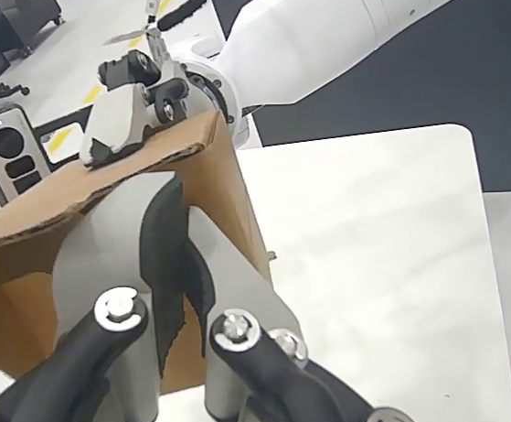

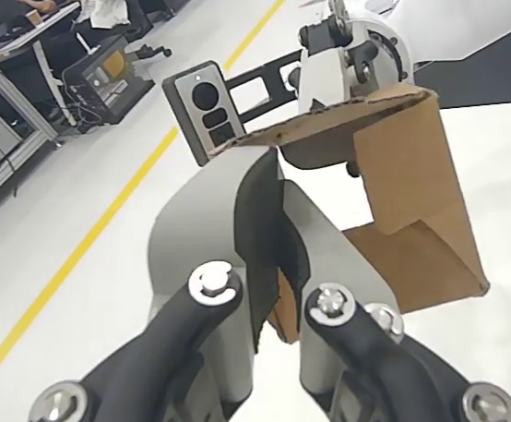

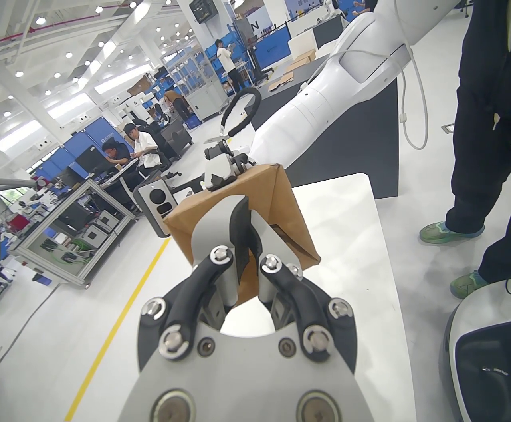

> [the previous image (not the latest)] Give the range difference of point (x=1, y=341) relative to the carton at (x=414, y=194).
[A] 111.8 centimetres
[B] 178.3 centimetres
B
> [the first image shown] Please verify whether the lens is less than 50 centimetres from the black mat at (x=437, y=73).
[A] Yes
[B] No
B
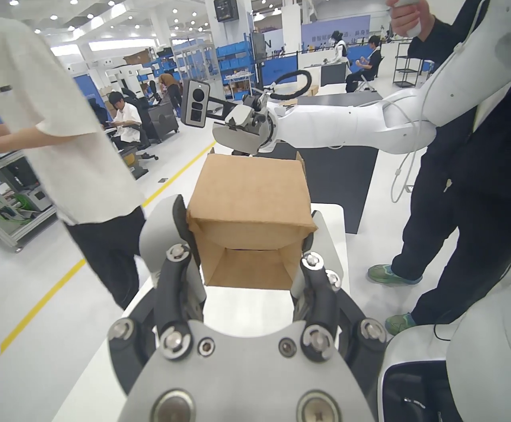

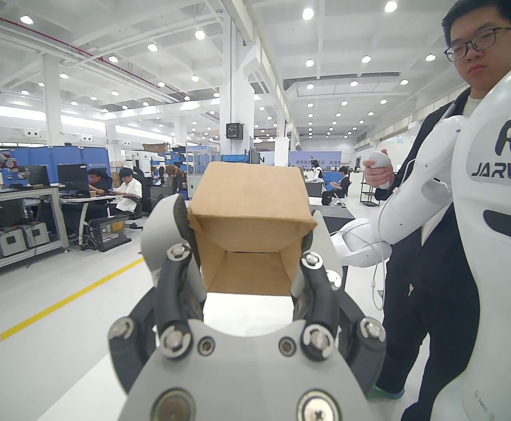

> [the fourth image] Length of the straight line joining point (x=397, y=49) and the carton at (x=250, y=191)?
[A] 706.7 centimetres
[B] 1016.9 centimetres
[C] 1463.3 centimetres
A
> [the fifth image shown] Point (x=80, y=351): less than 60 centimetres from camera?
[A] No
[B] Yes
A
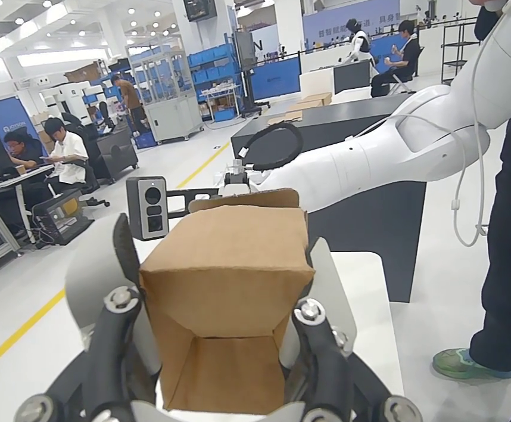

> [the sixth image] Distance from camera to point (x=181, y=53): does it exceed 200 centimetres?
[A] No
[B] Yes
B
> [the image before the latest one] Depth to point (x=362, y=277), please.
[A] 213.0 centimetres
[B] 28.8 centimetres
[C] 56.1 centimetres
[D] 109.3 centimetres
A
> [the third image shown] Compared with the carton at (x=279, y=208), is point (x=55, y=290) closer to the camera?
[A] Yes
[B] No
B
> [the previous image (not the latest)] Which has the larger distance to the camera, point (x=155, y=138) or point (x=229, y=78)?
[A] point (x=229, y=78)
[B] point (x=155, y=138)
B
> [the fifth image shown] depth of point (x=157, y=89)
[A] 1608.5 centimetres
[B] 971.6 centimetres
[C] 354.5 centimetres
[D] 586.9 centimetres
D
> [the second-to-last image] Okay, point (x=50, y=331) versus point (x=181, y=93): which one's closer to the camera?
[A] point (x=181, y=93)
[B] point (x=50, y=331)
B
